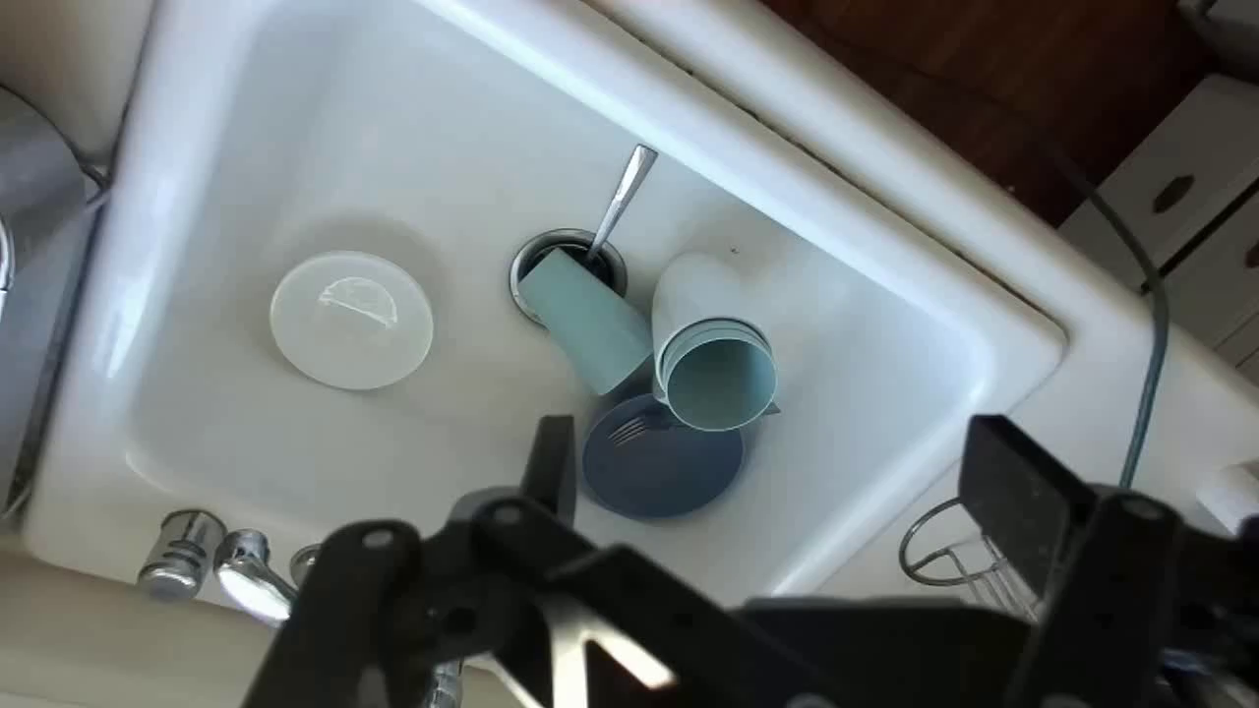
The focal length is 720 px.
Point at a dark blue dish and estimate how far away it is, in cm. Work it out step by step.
Location: (664, 468)
Endpoints: (587, 435), (724, 491)
Apparent span = √((724 - 587)² + (491 - 435)²) = 148 px
Physical span ≈ 16.2 cm
Depth = focal length · physical span / apparent span = 720 · 16.2 / 148 = 78.8 cm
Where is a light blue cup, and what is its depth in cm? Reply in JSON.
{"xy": [587, 320], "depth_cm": 65.7}
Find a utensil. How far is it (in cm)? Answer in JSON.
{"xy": [626, 191], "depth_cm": 64.7}
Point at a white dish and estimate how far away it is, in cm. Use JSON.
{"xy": [353, 320], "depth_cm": 67.0}
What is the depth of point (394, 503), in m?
0.651
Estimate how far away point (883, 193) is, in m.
0.473
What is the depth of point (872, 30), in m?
1.275
